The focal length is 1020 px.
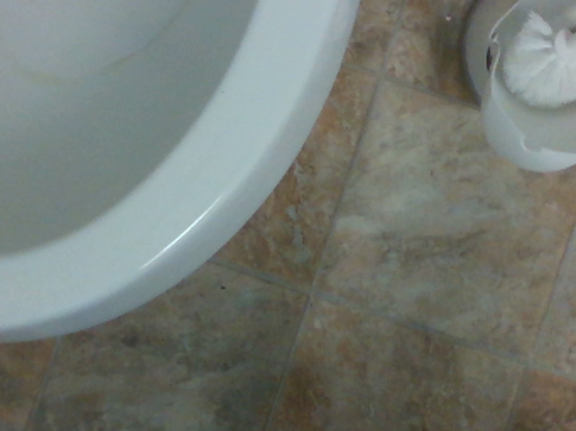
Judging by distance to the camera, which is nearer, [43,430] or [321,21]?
[321,21]

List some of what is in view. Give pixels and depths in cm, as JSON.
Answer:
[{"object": "brush", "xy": [558, 56], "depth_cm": 77.4}]

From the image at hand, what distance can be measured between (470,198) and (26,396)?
0.424 m

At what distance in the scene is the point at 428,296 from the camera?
89.4 centimetres

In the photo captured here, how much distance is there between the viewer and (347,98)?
89.5 cm

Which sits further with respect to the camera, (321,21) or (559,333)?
(559,333)

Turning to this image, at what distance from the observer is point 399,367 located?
0.894m

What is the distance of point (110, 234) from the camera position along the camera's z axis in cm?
52.9

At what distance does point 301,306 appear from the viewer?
894 millimetres

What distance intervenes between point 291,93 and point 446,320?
42.0 cm

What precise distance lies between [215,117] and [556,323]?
47.6 centimetres

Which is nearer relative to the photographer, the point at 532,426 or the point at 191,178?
the point at 191,178

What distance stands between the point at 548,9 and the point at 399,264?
9.71 inches

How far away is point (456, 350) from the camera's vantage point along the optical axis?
89.4cm

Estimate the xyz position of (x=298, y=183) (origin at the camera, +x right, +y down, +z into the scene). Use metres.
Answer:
(0.009, -0.028, 0.894)

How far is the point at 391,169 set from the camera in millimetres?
895

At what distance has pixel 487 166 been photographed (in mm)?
894

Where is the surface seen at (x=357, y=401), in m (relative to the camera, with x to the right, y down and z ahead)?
(0.060, 0.161, 0.893)
